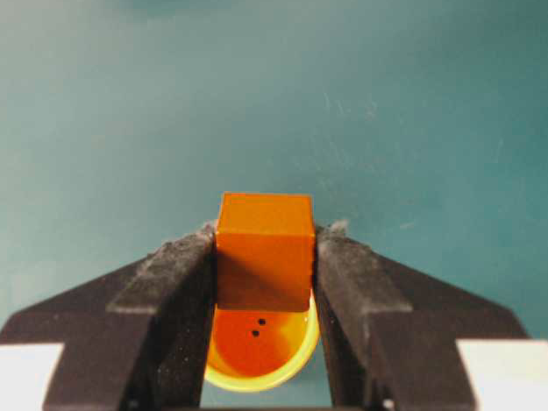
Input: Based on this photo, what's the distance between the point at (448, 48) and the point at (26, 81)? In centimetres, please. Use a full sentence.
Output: As the crow flies, the point at (448, 48) to the point at (26, 81) is 25.6 centimeters.
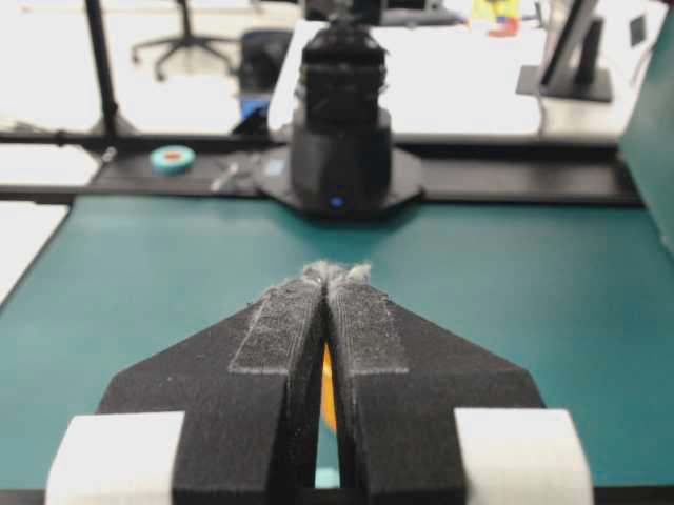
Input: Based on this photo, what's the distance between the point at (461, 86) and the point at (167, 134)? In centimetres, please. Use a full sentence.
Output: As the crow flies, the point at (461, 86) to the point at (167, 134) is 61.2 centimeters.
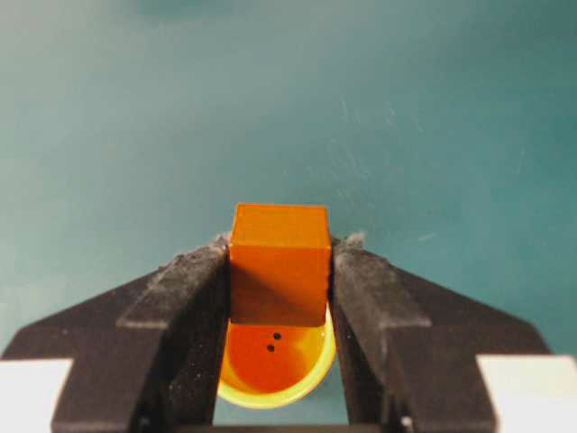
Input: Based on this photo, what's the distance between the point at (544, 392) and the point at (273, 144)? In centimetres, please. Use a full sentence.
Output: As the crow flies, the point at (544, 392) to the point at (273, 144) is 26.7 centimeters.
